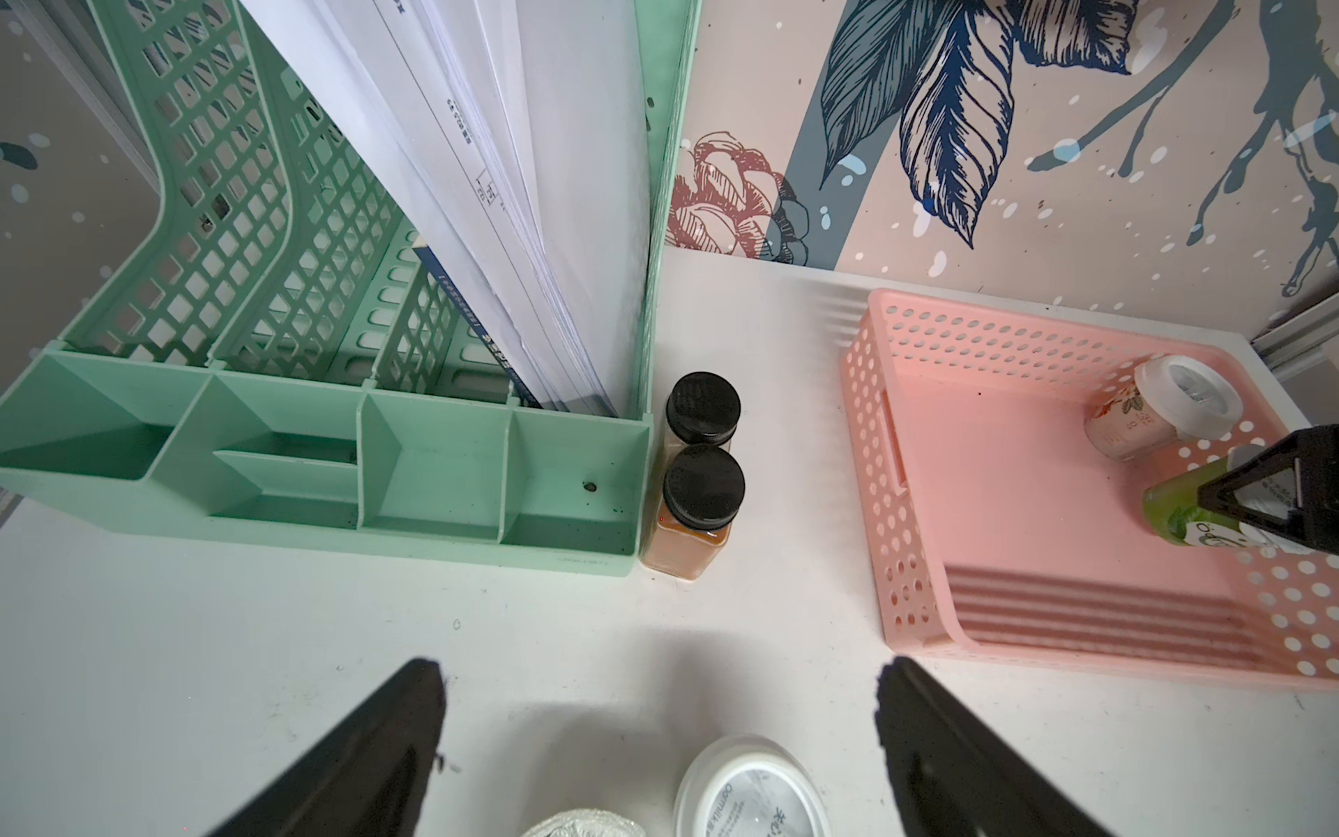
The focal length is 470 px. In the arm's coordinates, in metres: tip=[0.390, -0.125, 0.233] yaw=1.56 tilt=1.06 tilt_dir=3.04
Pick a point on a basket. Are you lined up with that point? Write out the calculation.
Basket: at (1025, 565)
Going straight down, the gripper lands at: (600, 719)
Gap right in the picture ≈ 0.322 m
Gap up in the picture ≈ 0.096 m
Picture right, in the arm's axes = (cos(yaw), sin(yaw)) = (cos(1.56), sin(1.56)) = (0.011, 1.000)
Picture up, in the arm's axes = (-sin(yaw), cos(yaw)) = (-1.000, 0.011)
Move = gap right * picture right + gap up * picture up = 0.322 * (0.011, 1.000) + 0.096 * (-1.000, 0.011) = (-0.092, 0.323) m
Target = tip + move = (0.390, -0.125) + (-0.092, 0.323) = (0.298, 0.198) m
Distance to move = sqrt((-0.092)^2 + 0.323^2) = 0.336 m
Lined up (within 0.02 m)? 0.336 >= 0.02, so no
